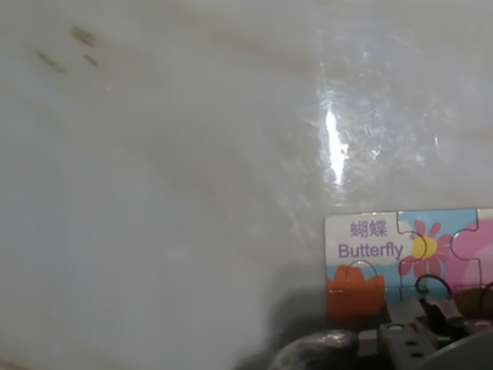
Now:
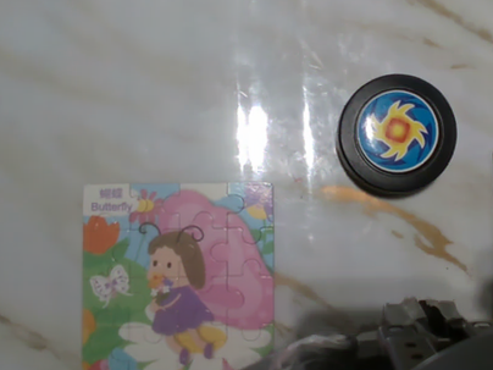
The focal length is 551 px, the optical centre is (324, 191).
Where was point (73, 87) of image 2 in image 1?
[301, 59]
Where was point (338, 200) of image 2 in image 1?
out of view
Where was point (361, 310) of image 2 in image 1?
out of view
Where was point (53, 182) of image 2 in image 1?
[274, 213]
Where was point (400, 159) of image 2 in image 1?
out of view
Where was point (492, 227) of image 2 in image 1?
out of view
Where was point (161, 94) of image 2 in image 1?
[440, 66]
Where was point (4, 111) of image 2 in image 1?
[193, 102]
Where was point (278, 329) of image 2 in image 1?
out of view
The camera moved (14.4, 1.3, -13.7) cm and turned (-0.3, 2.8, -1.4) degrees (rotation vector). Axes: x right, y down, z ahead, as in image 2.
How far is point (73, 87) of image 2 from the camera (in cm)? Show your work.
Match in image 1: (301, 59)
Lens distortion: small
Corrected for the turn = (301, 59) rotated by (0.3, -2.8, 1.4) degrees = (277, 55)
Shift in x = 277 - 73 = 204 px
Pixels from centre = 277 - 324 = -47 px
Depth = (focal length * move right - pixels from centre * move ahead) / shift = (551 * 14.4 - (-47) * (-13.7)) / 204 = (7934.4 - 643.9) / 204 = 7290.5 / 204 = 35.7 cm
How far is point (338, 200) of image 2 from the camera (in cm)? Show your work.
Match in image 1: out of view, so can't triangulate
Depth by eye ~ 36.3 cm
